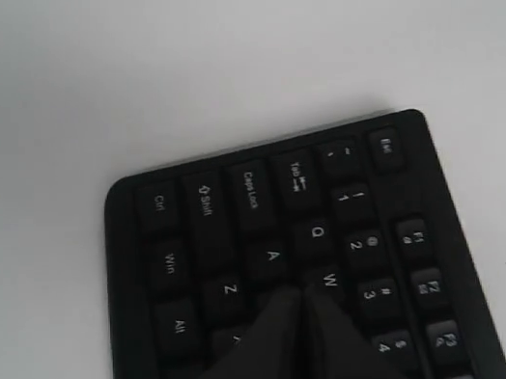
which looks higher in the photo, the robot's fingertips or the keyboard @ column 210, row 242 In the photo, the keyboard @ column 210, row 242 appears higher than the robot's fingertips.
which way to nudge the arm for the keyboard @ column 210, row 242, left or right Left for the keyboard @ column 210, row 242.
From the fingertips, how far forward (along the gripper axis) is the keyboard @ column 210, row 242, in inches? Roughly 2.8 inches ahead of the tips.
